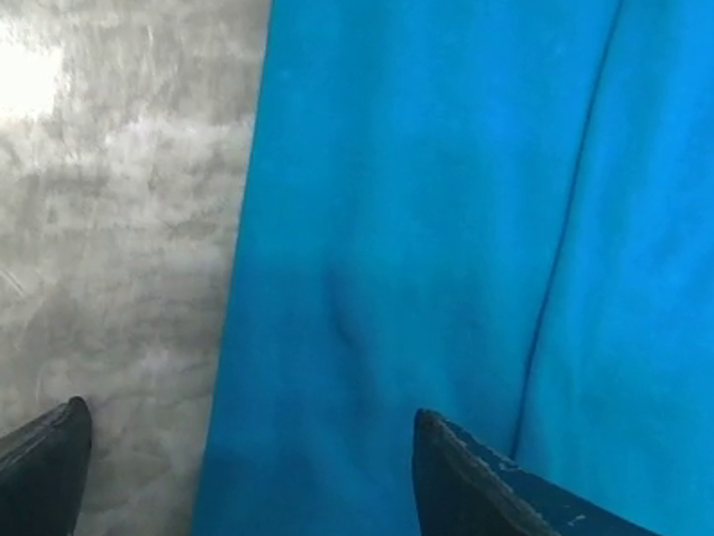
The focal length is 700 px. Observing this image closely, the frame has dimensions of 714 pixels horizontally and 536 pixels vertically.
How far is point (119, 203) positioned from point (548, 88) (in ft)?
0.35

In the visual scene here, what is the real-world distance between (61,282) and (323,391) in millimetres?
64

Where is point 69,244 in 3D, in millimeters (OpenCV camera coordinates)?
(-60, -5, 142)

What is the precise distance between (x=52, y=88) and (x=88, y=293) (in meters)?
0.04

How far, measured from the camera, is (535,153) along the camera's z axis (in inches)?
7.11

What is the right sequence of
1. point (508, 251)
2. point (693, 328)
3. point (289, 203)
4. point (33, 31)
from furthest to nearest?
1. point (693, 328)
2. point (508, 251)
3. point (289, 203)
4. point (33, 31)

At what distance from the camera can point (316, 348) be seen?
0.16 m

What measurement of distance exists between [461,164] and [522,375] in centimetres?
5.5

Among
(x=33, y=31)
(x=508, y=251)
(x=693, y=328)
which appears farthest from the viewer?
(x=693, y=328)

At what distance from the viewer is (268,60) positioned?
15.5 cm

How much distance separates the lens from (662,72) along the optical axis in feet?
0.63

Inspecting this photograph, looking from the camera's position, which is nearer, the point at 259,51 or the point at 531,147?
the point at 259,51

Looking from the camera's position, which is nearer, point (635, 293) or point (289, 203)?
point (289, 203)

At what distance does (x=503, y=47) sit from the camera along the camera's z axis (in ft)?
0.57

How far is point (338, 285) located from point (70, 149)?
0.07m

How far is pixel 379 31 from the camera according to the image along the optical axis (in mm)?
163

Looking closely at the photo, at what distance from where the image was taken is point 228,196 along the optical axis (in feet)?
0.51

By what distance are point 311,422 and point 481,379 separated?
45mm

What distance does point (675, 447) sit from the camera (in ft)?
0.67

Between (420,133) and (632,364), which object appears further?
(632,364)

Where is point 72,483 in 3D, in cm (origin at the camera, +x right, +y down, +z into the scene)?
(-5.6, 4.2, 12.9)

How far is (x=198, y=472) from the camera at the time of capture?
0.509 ft

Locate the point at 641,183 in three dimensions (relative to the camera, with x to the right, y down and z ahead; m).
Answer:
(0.073, -0.021, 0.193)
